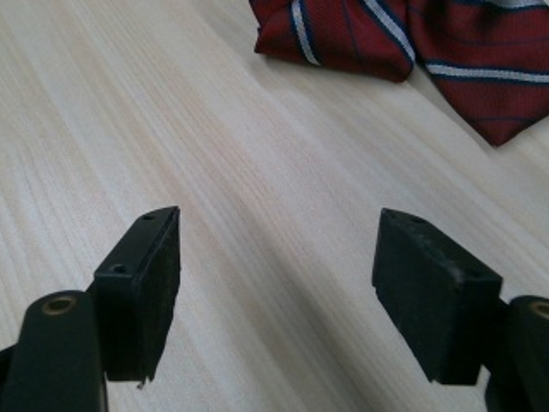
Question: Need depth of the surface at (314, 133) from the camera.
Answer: around 159 millimetres

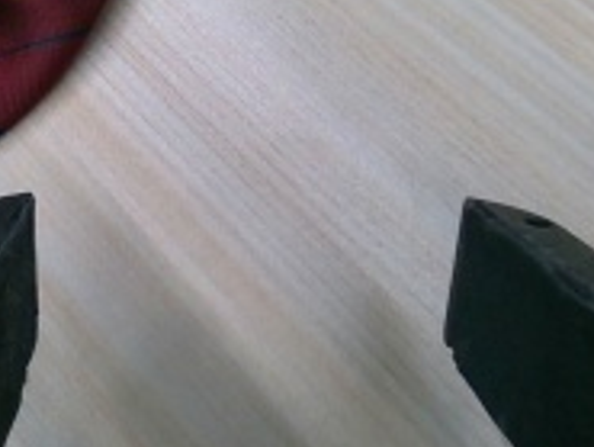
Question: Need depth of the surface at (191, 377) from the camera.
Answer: around 122 millimetres

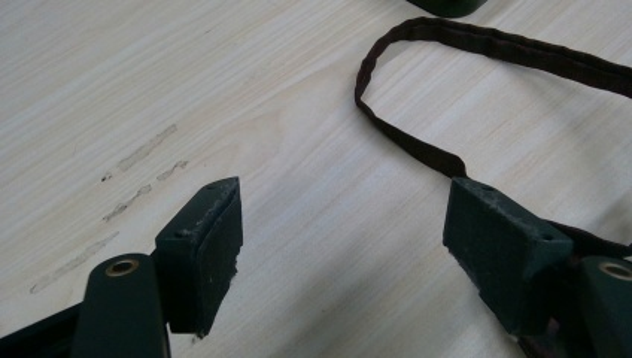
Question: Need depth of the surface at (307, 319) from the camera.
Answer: around 134 millimetres

